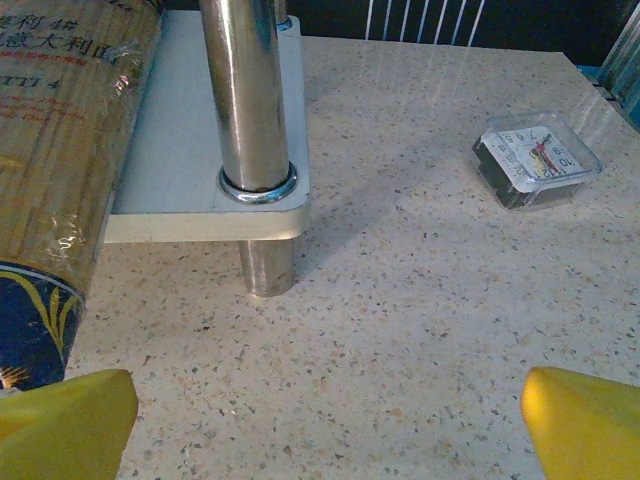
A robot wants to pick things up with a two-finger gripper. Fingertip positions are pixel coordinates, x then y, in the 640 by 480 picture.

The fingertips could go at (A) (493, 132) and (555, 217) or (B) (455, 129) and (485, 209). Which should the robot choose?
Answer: A

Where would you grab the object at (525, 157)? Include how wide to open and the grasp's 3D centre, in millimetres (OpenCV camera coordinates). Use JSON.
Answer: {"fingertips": [[474, 136], [550, 221]], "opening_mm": 87, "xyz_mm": [122, -46, 255]}

